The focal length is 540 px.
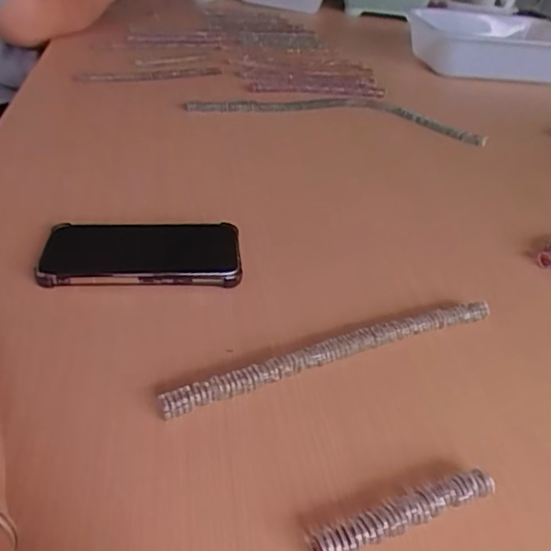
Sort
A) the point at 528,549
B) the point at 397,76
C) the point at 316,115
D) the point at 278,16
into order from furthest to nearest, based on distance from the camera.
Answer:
the point at 278,16, the point at 397,76, the point at 316,115, the point at 528,549

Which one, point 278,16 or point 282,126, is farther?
point 278,16

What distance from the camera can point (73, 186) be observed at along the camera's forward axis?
3.490 ft

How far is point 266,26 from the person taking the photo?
3.930 feet

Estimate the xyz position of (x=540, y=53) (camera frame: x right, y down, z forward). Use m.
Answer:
(0.501, -0.420, 1.022)

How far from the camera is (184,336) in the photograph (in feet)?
1.43

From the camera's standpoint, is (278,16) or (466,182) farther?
(278,16)

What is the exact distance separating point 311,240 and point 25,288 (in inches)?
30.33

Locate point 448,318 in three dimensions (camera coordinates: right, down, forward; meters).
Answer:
(0.135, 0.033, 0.422)

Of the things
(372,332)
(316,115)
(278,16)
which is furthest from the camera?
(278,16)

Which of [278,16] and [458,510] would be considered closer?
[458,510]

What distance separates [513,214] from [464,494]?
704 millimetres

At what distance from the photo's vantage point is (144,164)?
1.01 metres

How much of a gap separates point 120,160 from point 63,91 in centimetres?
15.5

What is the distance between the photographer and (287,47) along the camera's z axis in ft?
3.51

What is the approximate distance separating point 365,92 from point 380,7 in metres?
0.67

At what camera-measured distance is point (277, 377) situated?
0.36 meters

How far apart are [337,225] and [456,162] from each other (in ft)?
0.81

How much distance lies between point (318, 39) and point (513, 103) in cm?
40.1

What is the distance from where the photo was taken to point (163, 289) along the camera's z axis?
1.412ft

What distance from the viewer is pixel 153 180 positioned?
105.0 centimetres

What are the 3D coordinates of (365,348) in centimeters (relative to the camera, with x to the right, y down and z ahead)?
(6.5, 5.3, 39.2)

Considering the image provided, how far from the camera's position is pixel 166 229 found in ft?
1.57
